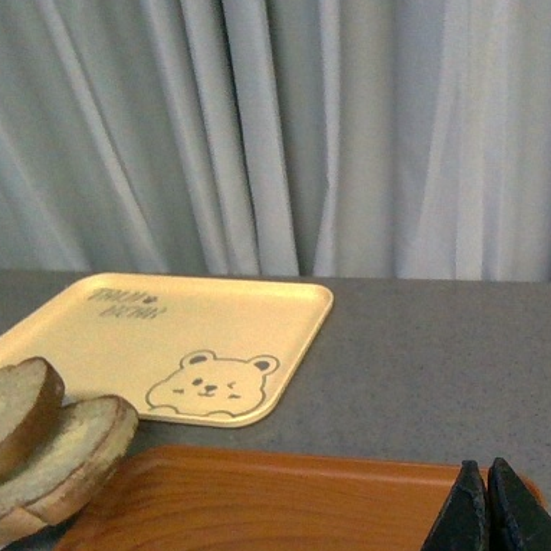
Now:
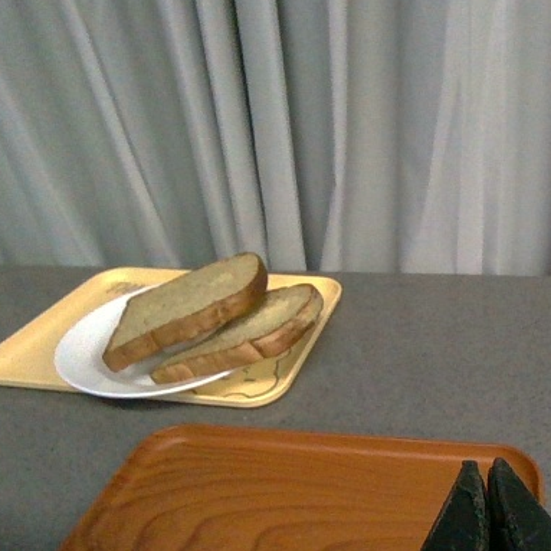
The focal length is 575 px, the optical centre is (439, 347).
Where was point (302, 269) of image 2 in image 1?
[294, 274]
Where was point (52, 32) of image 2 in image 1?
[28, 26]
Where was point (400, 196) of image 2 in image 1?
[396, 199]
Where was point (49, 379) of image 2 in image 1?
hidden
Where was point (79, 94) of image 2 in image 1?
[59, 91]
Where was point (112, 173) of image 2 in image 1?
[95, 174]
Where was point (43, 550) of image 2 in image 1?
out of view
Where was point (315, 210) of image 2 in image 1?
[308, 214]
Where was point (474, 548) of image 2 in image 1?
on the gripper
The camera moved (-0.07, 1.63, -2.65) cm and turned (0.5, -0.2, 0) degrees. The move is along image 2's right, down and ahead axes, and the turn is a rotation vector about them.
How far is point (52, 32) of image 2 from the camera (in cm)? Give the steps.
Match in image 1: (28, 26)
Lens distortion: small
Without the rotation = (28, 26) rotated by (-0.5, 0.2, 0) degrees = (33, 33)
Shift in x = 33 - 52 = -19 px
Pixels from centre = 33 - 439 = -406 px
Depth = (focal length × move right - pixels from centre × move ahead) / shift = (575 × (-0.07) - (-406) × (-2.65)) / (-19) = (-40.25 - 1075.9) / (-19) = -1116.15 / (-19) = 58.7 cm
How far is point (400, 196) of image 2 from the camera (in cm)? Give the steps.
Match in image 1: (396, 199)
Lens distortion: small
Without the rotation = (396, 199) rotated by (-0.5, 0.2, 0) degrees = (398, 204)
Shift in y = 204 - 196 = 8 px, too small to triangulate
Depth ≈ 64.3 cm
